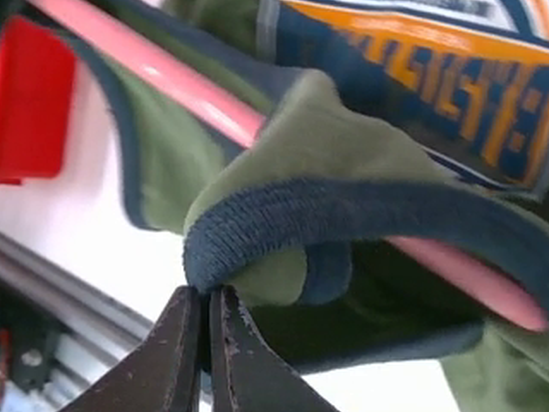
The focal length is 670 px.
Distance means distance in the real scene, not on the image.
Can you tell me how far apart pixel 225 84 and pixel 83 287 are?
1.039 ft

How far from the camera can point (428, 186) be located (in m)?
0.18

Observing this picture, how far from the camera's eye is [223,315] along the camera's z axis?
0.392 feet

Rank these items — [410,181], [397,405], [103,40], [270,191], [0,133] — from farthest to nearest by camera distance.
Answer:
[0,133]
[397,405]
[103,40]
[410,181]
[270,191]

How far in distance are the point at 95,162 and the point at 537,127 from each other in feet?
1.16

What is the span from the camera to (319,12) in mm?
338

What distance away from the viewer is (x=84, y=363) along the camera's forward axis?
0.51 metres

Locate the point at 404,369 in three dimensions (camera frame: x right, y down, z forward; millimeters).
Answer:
(66, 84, 349)

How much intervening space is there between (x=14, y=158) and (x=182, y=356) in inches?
17.19

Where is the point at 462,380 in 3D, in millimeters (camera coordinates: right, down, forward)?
(87, 81, 318)

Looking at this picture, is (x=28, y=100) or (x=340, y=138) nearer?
(x=340, y=138)

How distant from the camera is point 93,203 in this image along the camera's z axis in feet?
1.69

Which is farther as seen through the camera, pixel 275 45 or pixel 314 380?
pixel 314 380

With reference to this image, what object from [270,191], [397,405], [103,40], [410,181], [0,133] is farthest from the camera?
[0,133]

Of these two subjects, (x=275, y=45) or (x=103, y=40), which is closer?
(x=103, y=40)

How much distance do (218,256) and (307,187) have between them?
0.03 metres

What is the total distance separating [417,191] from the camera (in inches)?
6.93

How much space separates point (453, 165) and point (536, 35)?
0.190ft

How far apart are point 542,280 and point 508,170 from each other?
0.07 meters

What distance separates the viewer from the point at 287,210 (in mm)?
153

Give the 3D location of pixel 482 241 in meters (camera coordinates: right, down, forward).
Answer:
(0.057, 0.010, 0.188)

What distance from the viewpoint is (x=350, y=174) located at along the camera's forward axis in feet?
0.56

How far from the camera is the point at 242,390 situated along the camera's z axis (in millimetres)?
88
